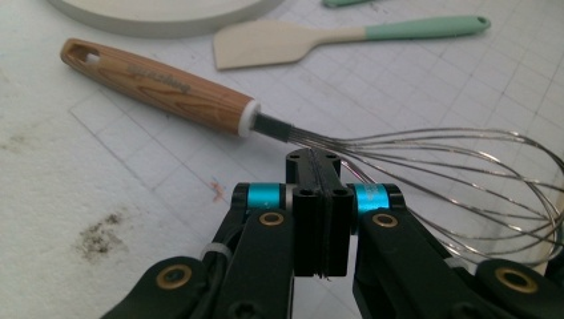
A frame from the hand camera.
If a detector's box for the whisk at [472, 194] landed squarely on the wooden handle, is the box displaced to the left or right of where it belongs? left
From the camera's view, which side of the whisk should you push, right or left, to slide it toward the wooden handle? right
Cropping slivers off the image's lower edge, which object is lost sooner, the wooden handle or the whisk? the whisk
